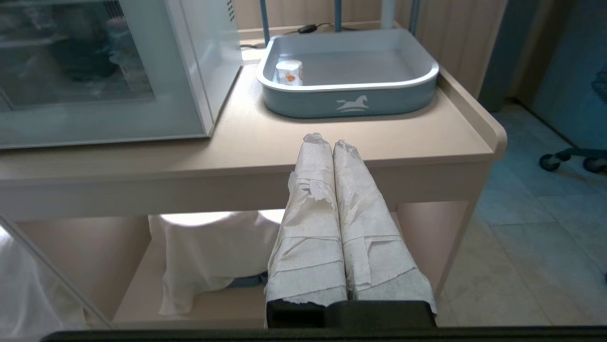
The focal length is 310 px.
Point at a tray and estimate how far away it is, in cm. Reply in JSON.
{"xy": [370, 72], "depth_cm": 70.1}
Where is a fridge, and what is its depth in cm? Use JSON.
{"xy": [121, 67], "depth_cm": 44.2}
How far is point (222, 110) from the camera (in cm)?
60.6
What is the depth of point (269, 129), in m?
0.541
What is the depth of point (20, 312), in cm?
80.4
